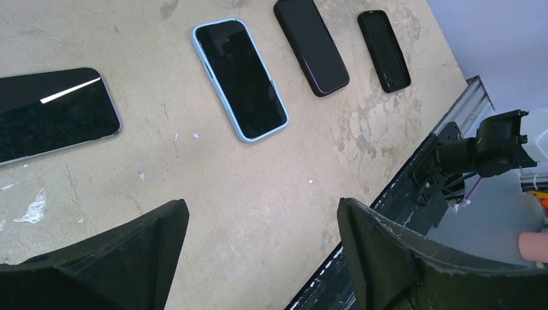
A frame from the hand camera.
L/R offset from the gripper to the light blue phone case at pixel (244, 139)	Left: 1.3 inches.
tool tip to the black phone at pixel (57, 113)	8.8 inches.
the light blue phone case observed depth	13.0 inches.
